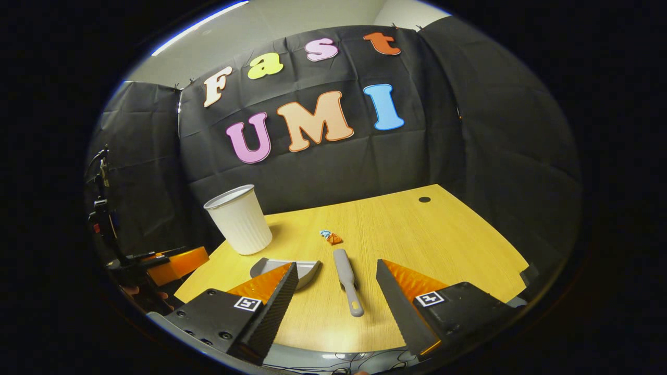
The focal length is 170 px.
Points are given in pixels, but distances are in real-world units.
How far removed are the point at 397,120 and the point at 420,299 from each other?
3.514ft

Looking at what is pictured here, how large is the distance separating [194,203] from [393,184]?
155.3cm

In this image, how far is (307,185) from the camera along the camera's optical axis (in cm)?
104.0

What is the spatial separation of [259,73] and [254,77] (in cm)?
5.2

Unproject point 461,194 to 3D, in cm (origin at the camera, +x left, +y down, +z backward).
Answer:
(-97.6, 2.0, -102.4)

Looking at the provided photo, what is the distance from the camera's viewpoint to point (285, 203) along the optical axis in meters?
1.075

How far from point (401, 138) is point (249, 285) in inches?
42.34

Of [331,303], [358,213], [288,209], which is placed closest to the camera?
[331,303]

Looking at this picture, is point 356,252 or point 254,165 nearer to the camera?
point 356,252

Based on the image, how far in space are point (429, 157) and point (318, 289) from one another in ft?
3.465

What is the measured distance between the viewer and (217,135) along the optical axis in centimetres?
93.0

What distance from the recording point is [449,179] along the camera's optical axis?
3.292 feet

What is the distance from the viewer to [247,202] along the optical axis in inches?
22.78

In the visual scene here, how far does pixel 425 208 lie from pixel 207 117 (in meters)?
1.551

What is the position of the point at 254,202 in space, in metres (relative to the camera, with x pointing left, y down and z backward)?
(0.318, 0.050, -0.612)

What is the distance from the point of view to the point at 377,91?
33.61 inches

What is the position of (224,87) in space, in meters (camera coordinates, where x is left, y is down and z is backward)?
(0.819, -0.881, -0.809)

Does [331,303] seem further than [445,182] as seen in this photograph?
No

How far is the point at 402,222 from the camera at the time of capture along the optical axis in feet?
1.972

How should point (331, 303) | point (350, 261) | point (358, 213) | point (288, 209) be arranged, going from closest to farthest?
1. point (331, 303)
2. point (350, 261)
3. point (358, 213)
4. point (288, 209)

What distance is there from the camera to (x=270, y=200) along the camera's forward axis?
1.071 m

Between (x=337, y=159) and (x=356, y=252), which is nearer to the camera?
(x=356, y=252)

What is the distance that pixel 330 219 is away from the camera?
0.788 metres
